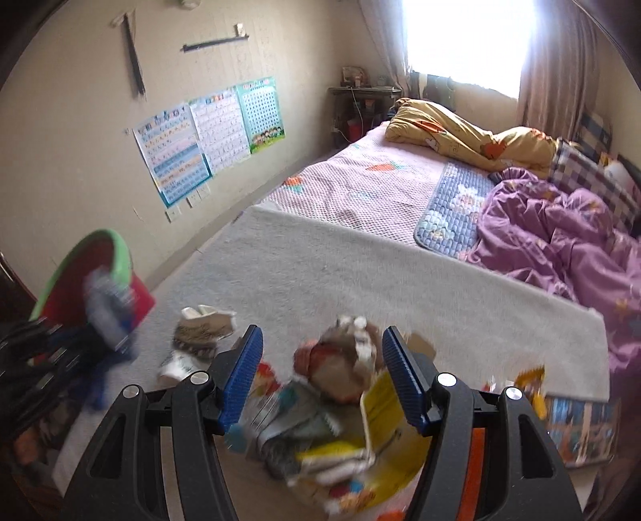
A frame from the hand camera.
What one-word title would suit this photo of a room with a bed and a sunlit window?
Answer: Bedroom
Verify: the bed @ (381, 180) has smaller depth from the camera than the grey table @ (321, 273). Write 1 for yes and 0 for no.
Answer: 0
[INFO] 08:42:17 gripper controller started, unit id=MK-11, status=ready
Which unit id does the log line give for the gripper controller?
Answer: Unit id MK-11
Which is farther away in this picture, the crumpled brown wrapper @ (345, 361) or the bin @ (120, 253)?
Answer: Measured from the camera, the farther of the crumpled brown wrapper @ (345, 361) and the bin @ (120, 253) is the bin.
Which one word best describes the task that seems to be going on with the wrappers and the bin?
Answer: Tidying
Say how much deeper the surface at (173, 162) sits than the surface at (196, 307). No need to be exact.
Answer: The depth of the surface at (173, 162) minus the depth of the surface at (196, 307) comes out to 94 cm.
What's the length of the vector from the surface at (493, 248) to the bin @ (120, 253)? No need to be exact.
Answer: In the real scene, the surface at (493, 248) and the bin @ (120, 253) are separated by 84 cm, point to point.
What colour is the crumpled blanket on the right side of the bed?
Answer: The crumpled blanket is purple.
